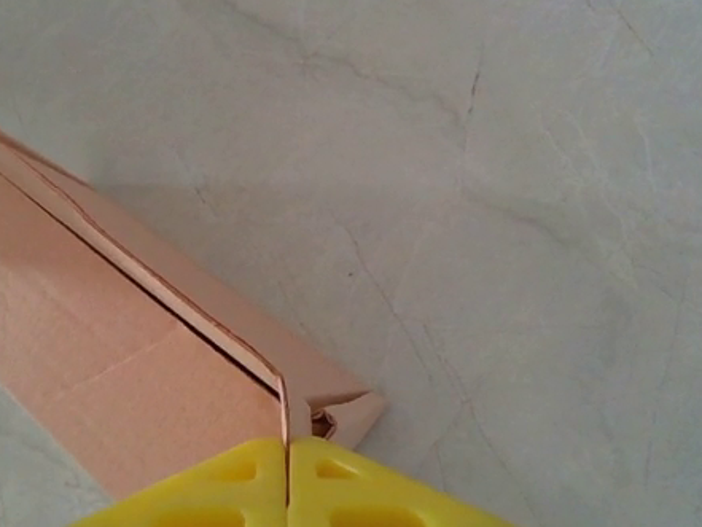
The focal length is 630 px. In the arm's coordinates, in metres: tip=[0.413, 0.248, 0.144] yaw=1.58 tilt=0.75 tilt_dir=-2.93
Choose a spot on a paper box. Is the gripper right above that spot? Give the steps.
Paper box: at (142, 360)
Where the gripper would land: (357, 442)
Offset right in the image: about -0.034 m
Offset up in the image: about 0.019 m
Image right, in the arm's axes = (cos(yaw), sin(yaw)) = (cos(1.58), sin(1.58)) = (-0.009, 1.000)
Image up, in the arm's axes = (-sin(yaw), cos(yaw)) = (-1.000, -0.009)
Move = offset right * image right + offset up * image up = -0.034 * (-0.009, 1.000) + 0.019 * (-1.000, -0.009) = (-0.019, -0.034) m
Target = tip + move = (0.413, 0.248) + (-0.019, -0.034) = (0.394, 0.214) m
Distance to move = sqrt((-0.019)^2 + (-0.034)^2) = 0.039 m
Lined up (within 0.02 m)? 0.039 >= 0.02, so no
